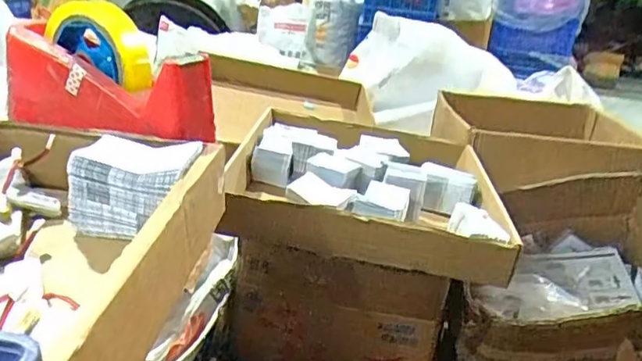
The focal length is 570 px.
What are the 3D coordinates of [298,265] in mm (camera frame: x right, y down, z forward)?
(-30, 116, 775)

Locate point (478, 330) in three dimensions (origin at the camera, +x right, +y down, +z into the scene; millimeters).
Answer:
(215, 205, 777)

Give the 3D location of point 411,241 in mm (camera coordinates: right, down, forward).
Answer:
(104, 70, 656)

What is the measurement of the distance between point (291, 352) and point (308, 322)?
6.6cm

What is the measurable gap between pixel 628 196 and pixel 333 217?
56.6cm

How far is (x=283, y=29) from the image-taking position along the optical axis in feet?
8.381

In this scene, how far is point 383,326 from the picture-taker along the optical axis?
2.642 ft

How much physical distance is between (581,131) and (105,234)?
3.631 ft

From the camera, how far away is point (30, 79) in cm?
47.3

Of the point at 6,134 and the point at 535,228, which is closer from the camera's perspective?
the point at 6,134

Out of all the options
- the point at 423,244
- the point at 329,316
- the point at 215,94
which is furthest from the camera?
the point at 215,94

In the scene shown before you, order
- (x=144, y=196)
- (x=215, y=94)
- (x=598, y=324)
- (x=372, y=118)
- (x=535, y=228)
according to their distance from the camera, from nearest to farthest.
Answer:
(x=144, y=196) < (x=598, y=324) < (x=535, y=228) < (x=215, y=94) < (x=372, y=118)

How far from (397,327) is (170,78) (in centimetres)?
53.2

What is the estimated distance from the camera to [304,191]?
0.701 metres

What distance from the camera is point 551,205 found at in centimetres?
93.3

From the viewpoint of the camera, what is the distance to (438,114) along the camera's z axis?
1.165 meters

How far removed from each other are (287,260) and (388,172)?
0.183m

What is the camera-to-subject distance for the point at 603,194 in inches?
36.53

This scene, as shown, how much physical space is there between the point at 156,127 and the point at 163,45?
136.0cm

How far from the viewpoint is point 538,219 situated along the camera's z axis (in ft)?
3.135

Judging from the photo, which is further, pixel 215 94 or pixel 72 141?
pixel 215 94

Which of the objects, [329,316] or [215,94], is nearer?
[329,316]

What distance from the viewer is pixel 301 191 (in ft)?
2.299
